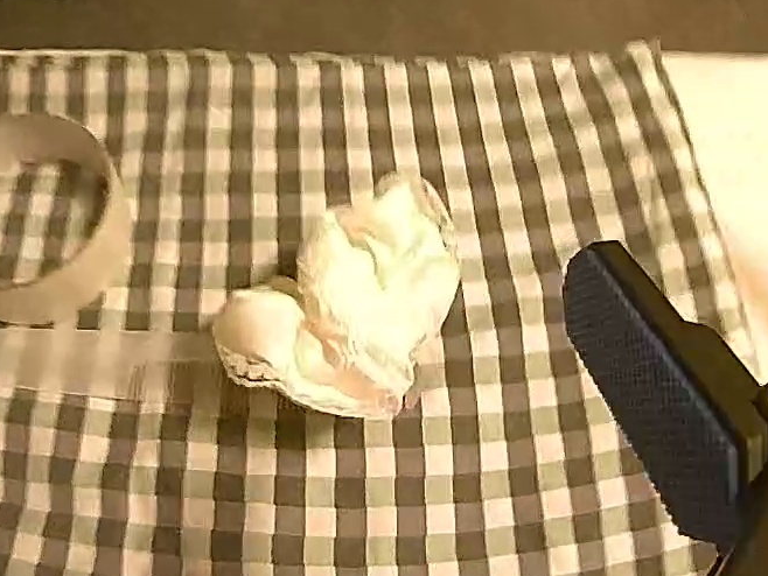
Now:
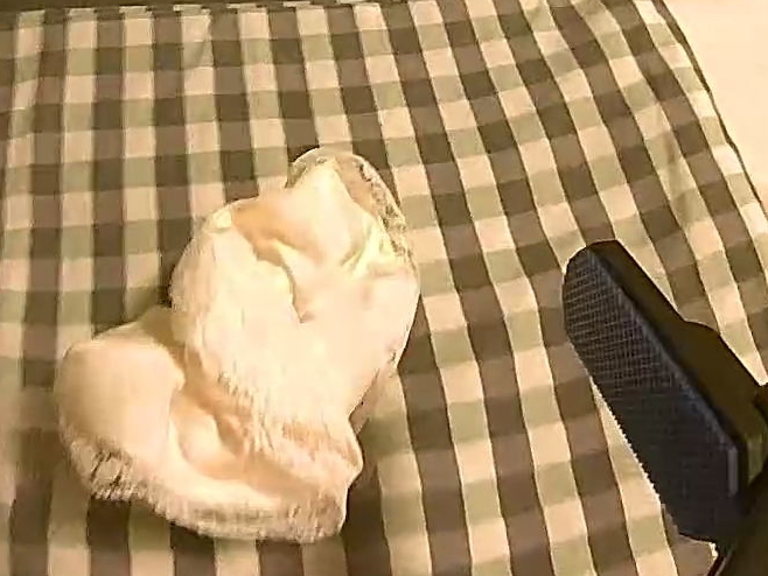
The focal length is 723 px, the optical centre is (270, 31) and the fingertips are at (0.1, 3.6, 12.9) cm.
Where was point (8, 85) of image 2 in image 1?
[162, 111]
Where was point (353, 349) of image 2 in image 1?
[413, 309]
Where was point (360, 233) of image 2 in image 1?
[421, 233]
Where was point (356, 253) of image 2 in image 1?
[417, 246]
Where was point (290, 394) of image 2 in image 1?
[371, 331]
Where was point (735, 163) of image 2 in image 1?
[703, 203]
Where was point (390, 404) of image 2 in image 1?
[433, 354]
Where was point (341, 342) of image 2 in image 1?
[406, 304]
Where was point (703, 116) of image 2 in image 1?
[682, 165]
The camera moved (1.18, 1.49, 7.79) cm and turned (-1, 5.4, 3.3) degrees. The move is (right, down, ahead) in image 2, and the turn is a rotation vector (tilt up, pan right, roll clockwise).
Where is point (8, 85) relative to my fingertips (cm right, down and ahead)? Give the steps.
Same point in image 1: (162, 111)
Lens distortion: too large to triangulate
Depth by eye ≈ 22.5 cm
Right of the camera ≈ -8.6 cm
Down from the camera ≈ 1.8 cm
Offset = (right, down, depth) − fingertips = (-8.6, 1.8, 22.5) − (0.1, 3.6, 12.9) = (-8.7, -1.8, 9.6) cm
Between the fingers? no
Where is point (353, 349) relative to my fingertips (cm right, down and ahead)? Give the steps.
Same point in image 1: (413, 309)
Lens distortion: noticeable, but triangulation still works here
With the camera's turn undone = (413, 309) rotated by (1, -5.4, -3.3) degrees = (358, 284)
Parallax in y = 284 − 349 = -65 px
Pixels from centre = 284 − 31 = 253 px
Depth = (focal length × move down − pixels from centre × move ahead) / parallax = (723 × 1.49 − 253 × 7.79) / (-65) = (1077.27 − 1970.87) / (-65) = -893.6 / (-65) = 13.7 cm
Right of the camera ≈ 1.7 cm
Down from the camera ≈ 6.5 cm
Offset = (right, down, depth) − fingertips = (1.7, 6.5, 13.7) − (0.1, 3.6, 12.9) = (1.6, 2.9, 0.8) cm
Between the fingers? no
